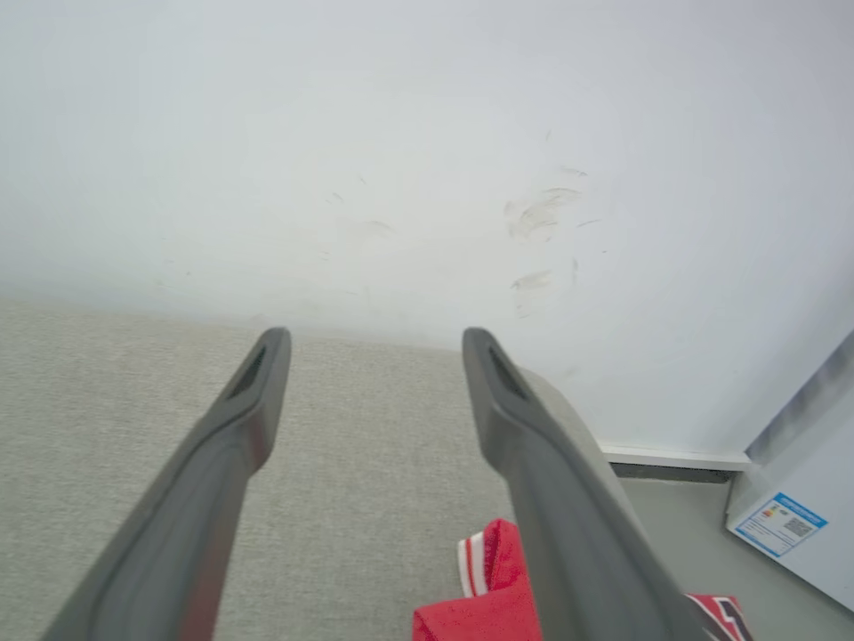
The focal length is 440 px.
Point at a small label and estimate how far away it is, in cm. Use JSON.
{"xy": [777, 526], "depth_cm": 66.6}
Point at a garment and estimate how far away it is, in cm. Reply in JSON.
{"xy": [486, 609], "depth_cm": 21.4}
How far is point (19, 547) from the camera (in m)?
0.22
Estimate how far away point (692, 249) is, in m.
0.54
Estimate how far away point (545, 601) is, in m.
0.06
